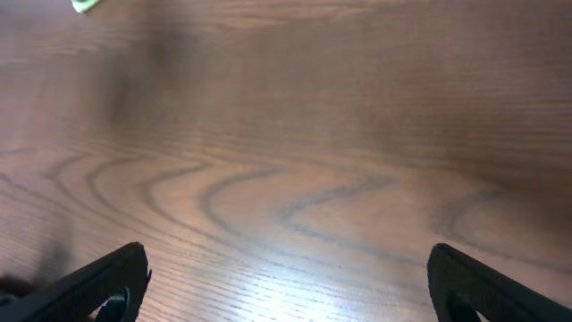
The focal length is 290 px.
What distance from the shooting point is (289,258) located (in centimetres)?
26.8

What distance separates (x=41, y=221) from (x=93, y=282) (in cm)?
47.6

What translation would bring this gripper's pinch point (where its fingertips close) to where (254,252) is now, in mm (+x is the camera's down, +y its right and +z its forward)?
(56, -28, 189)

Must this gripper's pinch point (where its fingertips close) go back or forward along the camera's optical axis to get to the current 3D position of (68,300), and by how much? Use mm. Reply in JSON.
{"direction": "back", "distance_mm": 30}

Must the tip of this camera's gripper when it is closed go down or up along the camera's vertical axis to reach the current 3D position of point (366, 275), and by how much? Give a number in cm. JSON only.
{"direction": "down", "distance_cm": 6.1}

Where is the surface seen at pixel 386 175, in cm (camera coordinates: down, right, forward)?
(1.4, 9.0, 25.4)

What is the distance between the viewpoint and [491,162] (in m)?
0.225

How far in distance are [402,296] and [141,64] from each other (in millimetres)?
442

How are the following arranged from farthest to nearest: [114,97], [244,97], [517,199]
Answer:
1. [114,97]
2. [244,97]
3. [517,199]

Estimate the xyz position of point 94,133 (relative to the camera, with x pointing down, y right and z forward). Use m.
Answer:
(-0.039, -0.283, 0.431)

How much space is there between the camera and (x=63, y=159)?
0.446 metres

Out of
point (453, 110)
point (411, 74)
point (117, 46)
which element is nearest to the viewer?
point (453, 110)

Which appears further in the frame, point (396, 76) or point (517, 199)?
point (396, 76)

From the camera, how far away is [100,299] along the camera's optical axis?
2.90 inches

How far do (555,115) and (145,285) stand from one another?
0.949ft

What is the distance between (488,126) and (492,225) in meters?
0.079

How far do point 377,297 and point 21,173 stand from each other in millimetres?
579

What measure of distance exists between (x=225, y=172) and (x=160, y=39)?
0.248 metres

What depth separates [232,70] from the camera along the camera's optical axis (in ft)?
1.165

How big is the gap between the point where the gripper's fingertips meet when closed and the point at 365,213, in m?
0.174

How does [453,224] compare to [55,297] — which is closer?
[55,297]

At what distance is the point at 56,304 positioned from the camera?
6.3 cm

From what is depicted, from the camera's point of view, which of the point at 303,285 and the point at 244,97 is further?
the point at 244,97

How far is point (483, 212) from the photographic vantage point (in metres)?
0.219

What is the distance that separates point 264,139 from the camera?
31.2 cm

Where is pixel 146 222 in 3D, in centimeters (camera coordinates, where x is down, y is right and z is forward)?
(7.5, -16.5, 34.7)

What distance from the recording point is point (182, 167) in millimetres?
347
